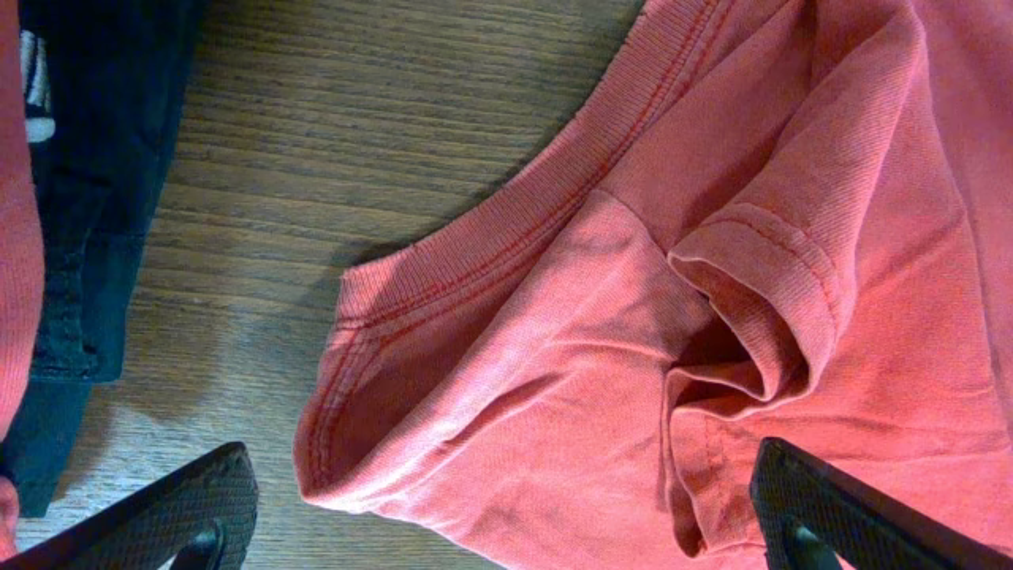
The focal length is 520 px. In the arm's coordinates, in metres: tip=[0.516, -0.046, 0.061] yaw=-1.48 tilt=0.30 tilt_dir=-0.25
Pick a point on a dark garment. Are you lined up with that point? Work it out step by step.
Dark garment: pixel (117, 41)
Spot straight below the gripper: (486, 376)
Offset right in the image: about -0.081 m
Offset up in the image: about 0.082 m
Image right, in the arm's axes = (cos(yaw), sin(yaw)) = (cos(-1.48), sin(-1.48)) = (0.091, -0.996)
Image up, in the arm's axes = (-sin(yaw), cos(yaw)) = (0.996, 0.091)
Move = offset right * image right + offset up * image up = -0.081 * (0.091, -0.996) + 0.082 * (0.996, 0.091) = (0.074, 0.088) m
Goal = tip + move = (0.516, -0.046) + (0.074, 0.088) = (0.590, 0.042) m
Distance to move = sqrt(0.074^2 + 0.088^2) = 0.115 m
Lined up (within 0.02 m)? 0.115 >= 0.02, so no
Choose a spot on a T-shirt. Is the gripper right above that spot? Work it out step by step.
T-shirt: pixel (722, 284)
Spot straight below the gripper: (486, 376)
Offset right in the image: about 0.061 m
Offset up in the image: about 0.028 m
Image right, in the arm's axes = (cos(yaw), sin(yaw)) = (cos(-1.48), sin(-1.48)) = (0.091, -0.996)
Image up, in the arm's axes = (-sin(yaw), cos(yaw)) = (0.996, 0.091)
Move = offset right * image right + offset up * image up = 0.061 * (0.091, -0.996) + 0.028 * (0.996, 0.091) = (0.033, -0.058) m
Goal = tip + move = (0.516, -0.046) + (0.033, -0.058) = (0.549, -0.104) m
Distance to move = sqrt(0.033^2 + (-0.058)^2) = 0.067 m
Lined up (within 0.02 m)? 0.067 >= 0.02, so no
